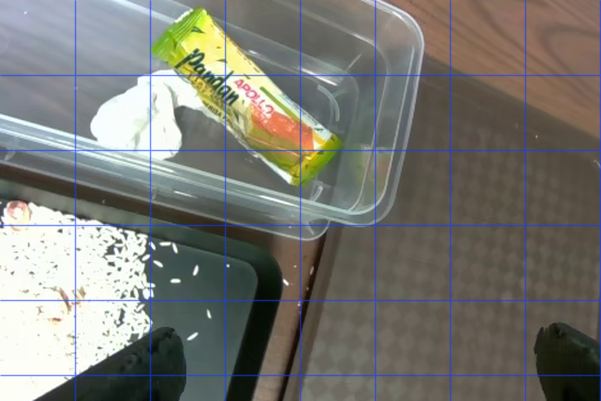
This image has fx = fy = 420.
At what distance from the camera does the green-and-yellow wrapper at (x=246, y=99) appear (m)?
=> Roughly 0.288 m
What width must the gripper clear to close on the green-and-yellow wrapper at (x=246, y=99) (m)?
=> Roughly 0.045 m
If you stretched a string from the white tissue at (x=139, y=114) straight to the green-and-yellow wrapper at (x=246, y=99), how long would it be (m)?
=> Roughly 0.070 m
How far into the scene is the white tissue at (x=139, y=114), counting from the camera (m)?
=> Roughly 0.248 m
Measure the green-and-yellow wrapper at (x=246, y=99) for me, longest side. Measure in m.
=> Roughly 0.135 m
